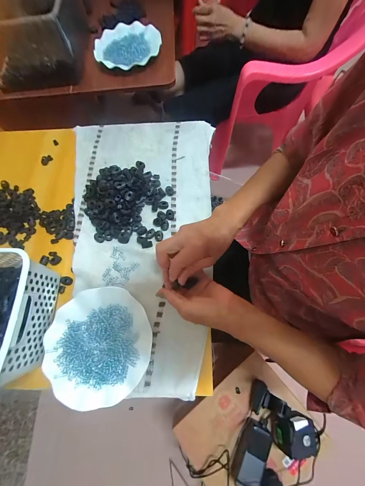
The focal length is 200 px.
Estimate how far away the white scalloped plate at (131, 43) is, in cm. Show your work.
Opposite edges: (94, 46), (161, 46)
Real size ≈ 18.9 cm
Apparent size = 161 - 94 = 67 px
Distance = focal length × real size / apparent size = 200 × 18.9 / 67 = 56.4 cm
